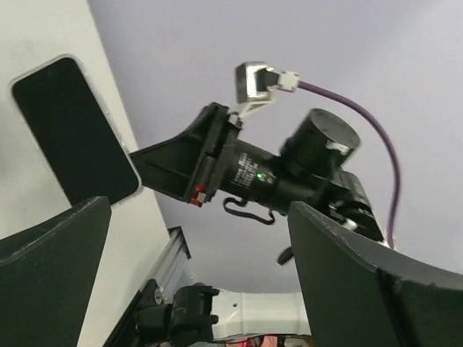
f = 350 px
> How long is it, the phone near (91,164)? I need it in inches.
6in.
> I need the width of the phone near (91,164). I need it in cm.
7cm.
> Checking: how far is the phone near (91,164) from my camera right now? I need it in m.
0.32m.
